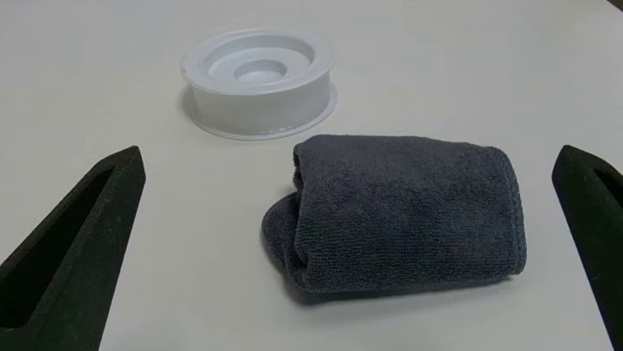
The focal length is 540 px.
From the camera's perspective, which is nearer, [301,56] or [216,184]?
[216,184]

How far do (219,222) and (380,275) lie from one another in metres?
0.105

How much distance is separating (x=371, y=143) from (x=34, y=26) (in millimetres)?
431

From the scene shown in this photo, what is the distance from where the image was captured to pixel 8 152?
362 mm

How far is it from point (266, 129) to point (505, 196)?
0.171 m

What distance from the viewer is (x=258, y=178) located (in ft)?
1.075

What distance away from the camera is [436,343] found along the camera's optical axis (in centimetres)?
23.3

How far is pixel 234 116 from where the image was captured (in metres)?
0.351

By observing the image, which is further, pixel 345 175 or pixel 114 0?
pixel 114 0

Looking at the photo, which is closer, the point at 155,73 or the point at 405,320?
the point at 405,320

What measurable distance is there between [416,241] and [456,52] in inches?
10.52

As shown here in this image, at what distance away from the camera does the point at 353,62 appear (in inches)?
17.63

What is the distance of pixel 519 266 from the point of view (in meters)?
0.244

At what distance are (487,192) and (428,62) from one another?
8.92 inches

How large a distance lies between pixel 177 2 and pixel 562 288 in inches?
18.71

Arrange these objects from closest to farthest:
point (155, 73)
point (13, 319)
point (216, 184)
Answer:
point (13, 319) → point (216, 184) → point (155, 73)

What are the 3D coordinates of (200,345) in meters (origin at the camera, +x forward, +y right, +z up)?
(0.237, -0.049, -0.076)

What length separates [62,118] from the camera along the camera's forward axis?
394mm

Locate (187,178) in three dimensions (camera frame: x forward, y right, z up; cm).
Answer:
(33.1, -7.6, -0.2)

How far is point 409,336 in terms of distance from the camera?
237 millimetres

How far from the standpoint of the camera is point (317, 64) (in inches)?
14.18

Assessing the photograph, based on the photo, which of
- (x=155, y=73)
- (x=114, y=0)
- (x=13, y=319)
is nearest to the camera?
(x=13, y=319)

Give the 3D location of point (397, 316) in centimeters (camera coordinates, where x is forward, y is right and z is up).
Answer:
(24.5, 3.9, -6.4)
